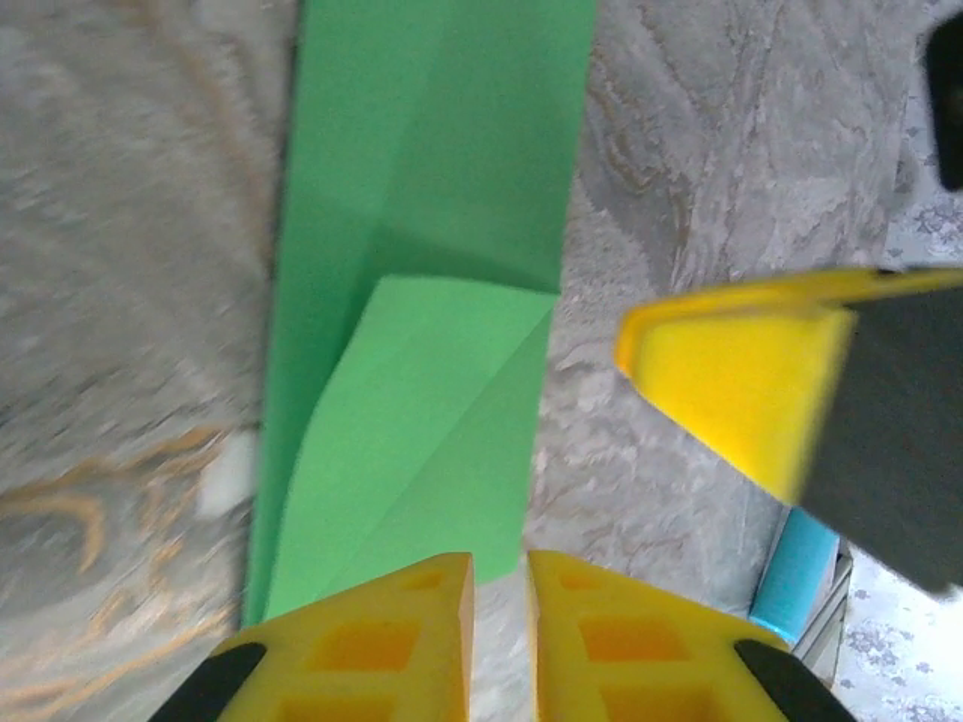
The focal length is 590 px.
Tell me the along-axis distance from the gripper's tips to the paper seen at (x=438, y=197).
About 8.8 centimetres, forward only.
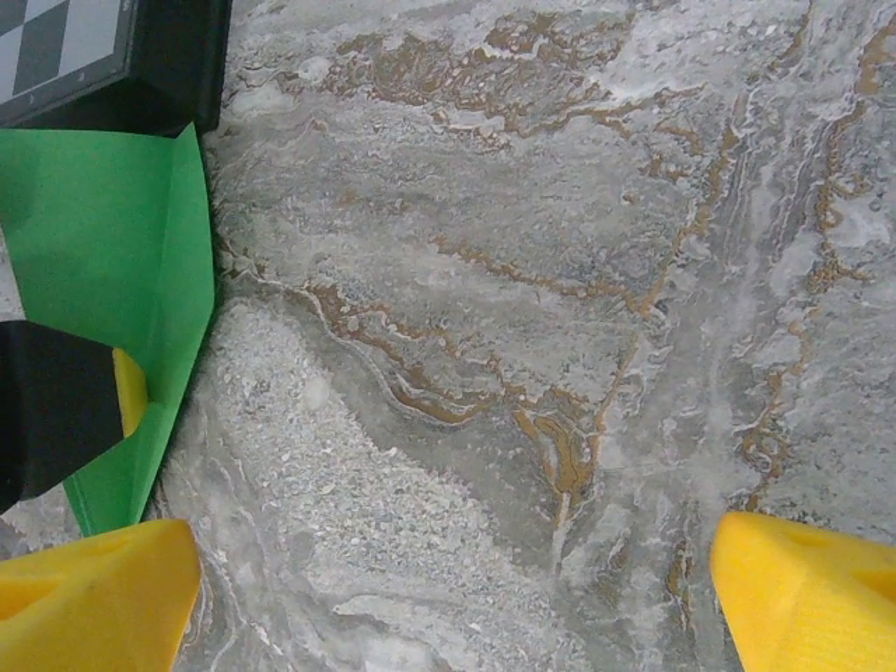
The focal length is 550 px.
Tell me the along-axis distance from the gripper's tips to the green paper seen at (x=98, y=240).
About 15.6 centimetres, forward only.
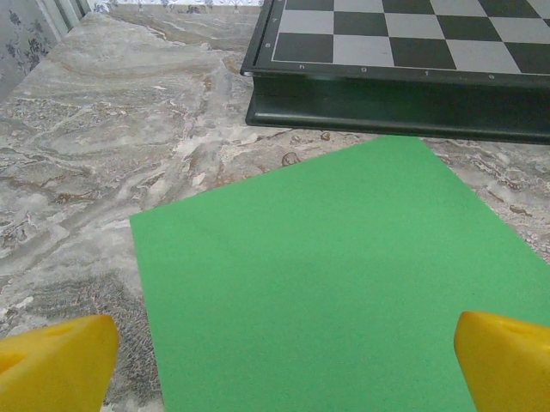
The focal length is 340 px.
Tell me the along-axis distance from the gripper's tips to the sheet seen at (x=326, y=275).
About 7.2 centimetres, forward only.
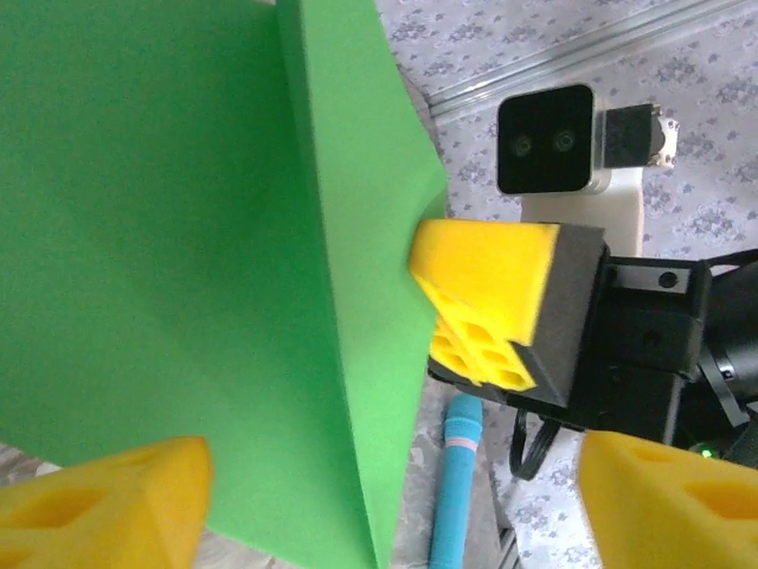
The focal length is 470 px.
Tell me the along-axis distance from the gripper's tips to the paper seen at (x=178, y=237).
About 3.0 centimetres, forward only.
